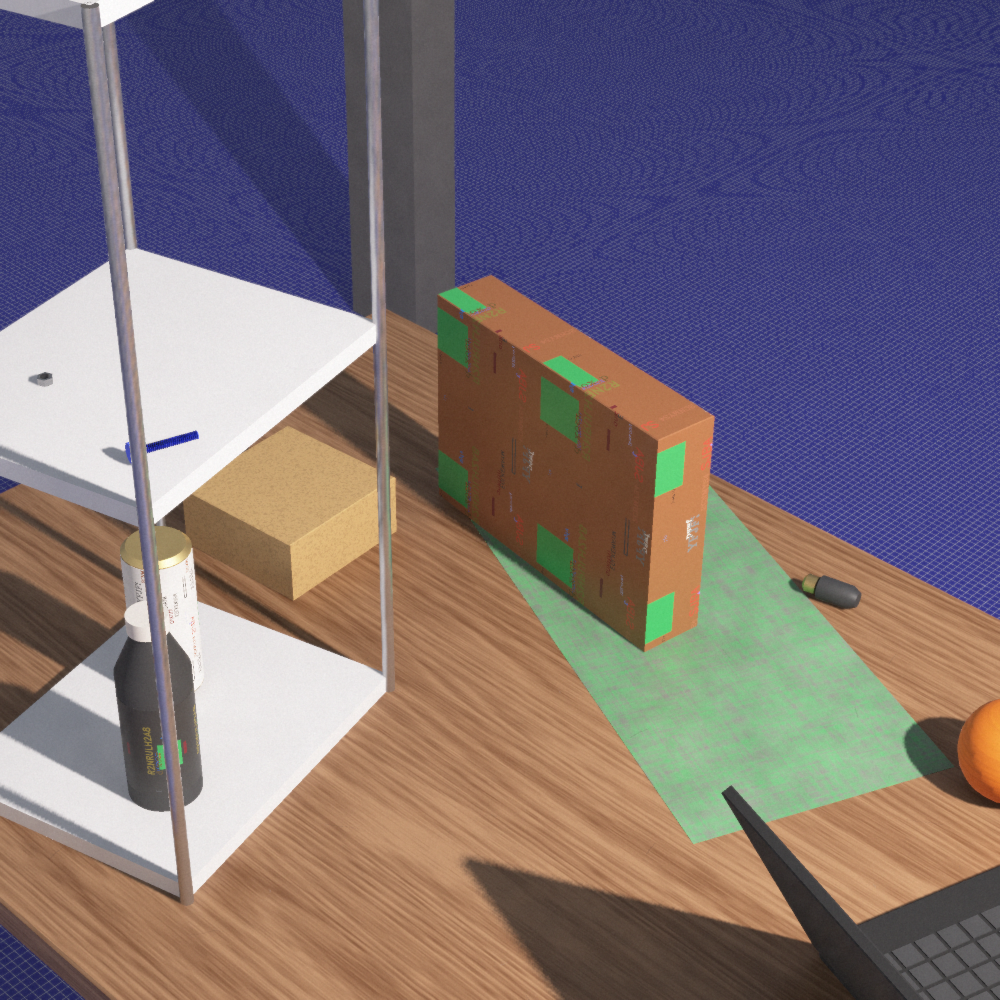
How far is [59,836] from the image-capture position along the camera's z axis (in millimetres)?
1466

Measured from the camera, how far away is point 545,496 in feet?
5.543

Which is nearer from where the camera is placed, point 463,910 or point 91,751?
point 463,910

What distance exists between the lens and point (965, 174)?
13.397 feet

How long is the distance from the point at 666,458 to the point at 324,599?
33.4 cm

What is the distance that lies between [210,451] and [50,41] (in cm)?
354.8

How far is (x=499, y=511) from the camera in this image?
1.757 m

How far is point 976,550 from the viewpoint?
3.042 metres

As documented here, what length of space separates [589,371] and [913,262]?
7.533 ft

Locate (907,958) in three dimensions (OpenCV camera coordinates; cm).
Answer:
(27.3, 30.7, 137.1)

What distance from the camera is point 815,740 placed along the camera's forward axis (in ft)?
5.144

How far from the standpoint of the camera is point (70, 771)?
1.510 metres

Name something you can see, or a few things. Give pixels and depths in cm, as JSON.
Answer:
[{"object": "bottle", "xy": [146, 716], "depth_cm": 142.4}, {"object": "plug", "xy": [832, 591], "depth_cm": 169.5}]

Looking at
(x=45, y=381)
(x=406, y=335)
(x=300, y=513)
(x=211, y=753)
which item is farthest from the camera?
(x=406, y=335)

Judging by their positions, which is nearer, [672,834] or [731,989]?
[731,989]

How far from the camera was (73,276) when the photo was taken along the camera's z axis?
370.0cm

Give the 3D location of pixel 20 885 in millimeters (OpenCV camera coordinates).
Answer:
(-336, 270, 1435)

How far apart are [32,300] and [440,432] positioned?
2.015 m
